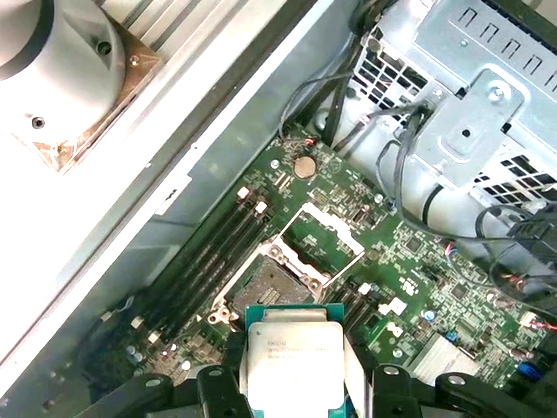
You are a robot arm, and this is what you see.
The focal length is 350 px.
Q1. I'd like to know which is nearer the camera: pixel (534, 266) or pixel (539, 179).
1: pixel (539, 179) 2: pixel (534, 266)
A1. 1

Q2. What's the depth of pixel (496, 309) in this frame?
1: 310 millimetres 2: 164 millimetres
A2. 1

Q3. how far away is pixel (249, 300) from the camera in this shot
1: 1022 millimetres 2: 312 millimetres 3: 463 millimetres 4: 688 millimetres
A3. 2

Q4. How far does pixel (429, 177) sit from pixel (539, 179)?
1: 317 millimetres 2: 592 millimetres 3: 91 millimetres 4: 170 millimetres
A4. 3

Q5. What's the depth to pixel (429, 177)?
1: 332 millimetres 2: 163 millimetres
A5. 1

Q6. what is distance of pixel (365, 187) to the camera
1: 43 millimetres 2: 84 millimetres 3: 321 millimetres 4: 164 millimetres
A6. 3

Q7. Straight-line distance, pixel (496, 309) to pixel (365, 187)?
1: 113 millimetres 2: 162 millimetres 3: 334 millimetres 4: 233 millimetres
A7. 2

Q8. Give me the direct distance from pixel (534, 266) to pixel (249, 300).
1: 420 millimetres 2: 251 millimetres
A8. 2

